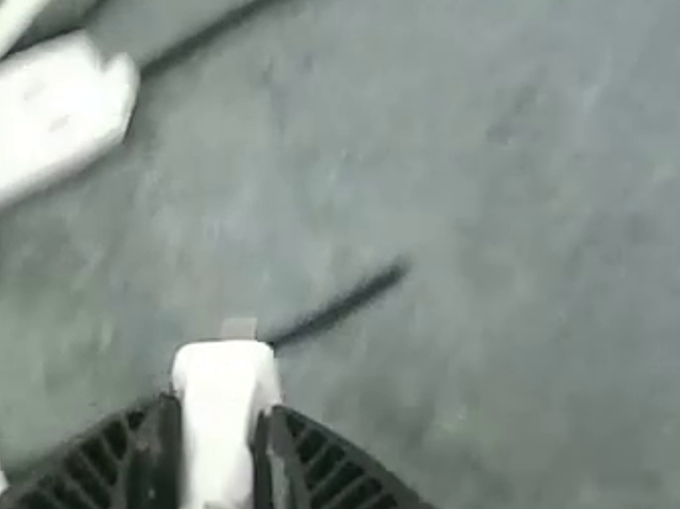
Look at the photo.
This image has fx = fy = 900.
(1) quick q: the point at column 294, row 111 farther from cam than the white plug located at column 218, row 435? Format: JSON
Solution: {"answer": true}
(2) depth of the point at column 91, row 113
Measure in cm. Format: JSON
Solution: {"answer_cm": 24.3}
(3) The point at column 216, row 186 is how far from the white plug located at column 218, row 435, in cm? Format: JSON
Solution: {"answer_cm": 14.7}
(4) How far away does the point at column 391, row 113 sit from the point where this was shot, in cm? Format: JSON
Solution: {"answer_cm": 28.6}
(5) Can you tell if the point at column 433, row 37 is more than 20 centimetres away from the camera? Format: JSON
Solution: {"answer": true}
